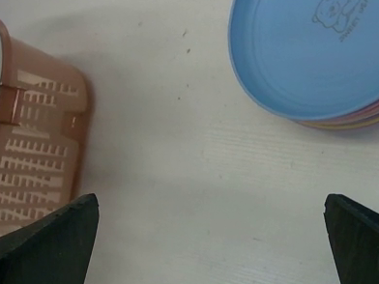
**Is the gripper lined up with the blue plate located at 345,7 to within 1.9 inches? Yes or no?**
No.

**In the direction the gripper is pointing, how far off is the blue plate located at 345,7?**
Approx. 21.3 centimeters.

